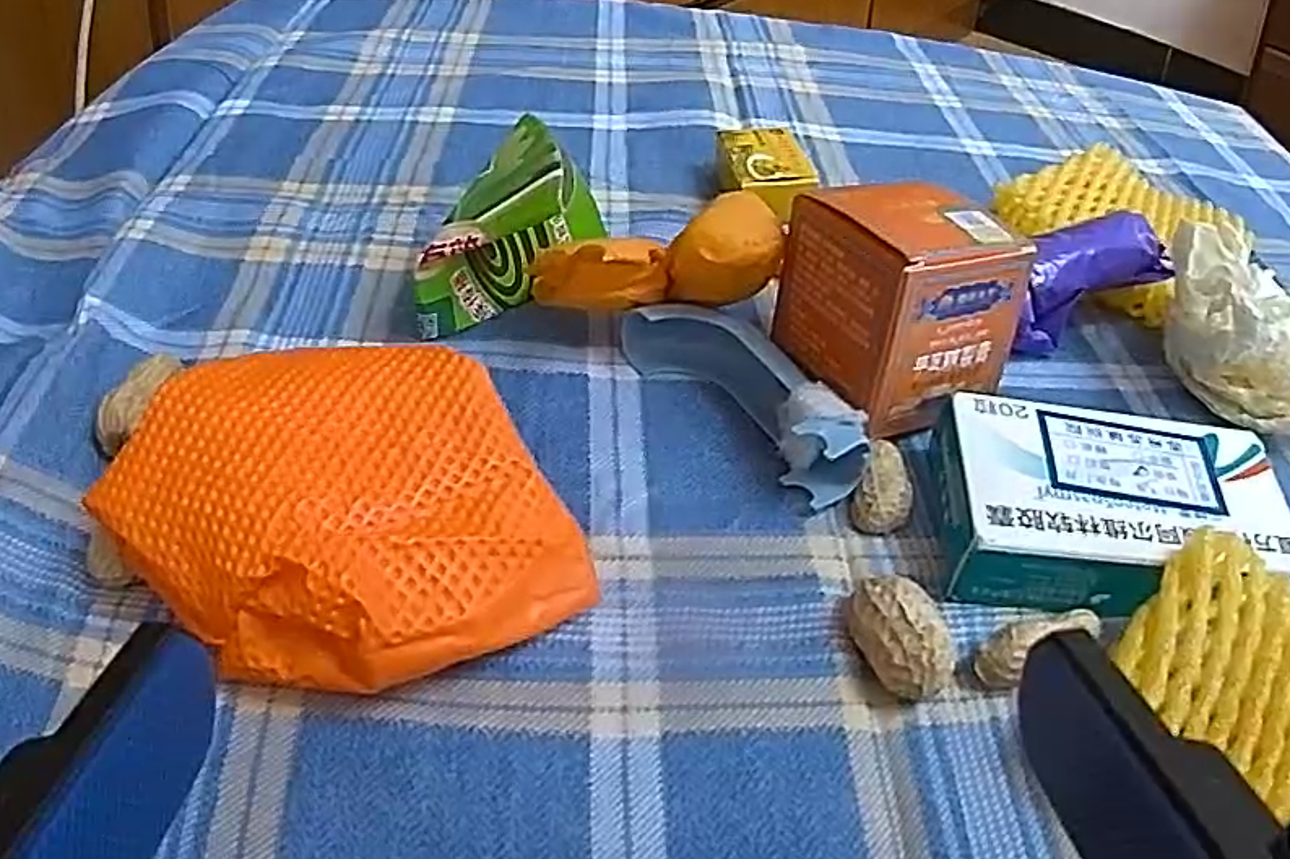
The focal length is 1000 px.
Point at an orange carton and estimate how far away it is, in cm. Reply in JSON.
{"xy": [900, 283], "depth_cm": 20.9}
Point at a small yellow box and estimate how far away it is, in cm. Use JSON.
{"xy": [757, 158], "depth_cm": 32.3}
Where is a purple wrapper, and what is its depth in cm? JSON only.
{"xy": [1118, 247], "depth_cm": 27.6}
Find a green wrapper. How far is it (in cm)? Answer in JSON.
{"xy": [532, 203], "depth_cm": 23.8}
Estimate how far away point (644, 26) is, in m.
0.47
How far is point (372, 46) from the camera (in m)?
0.43
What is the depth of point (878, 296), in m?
0.22
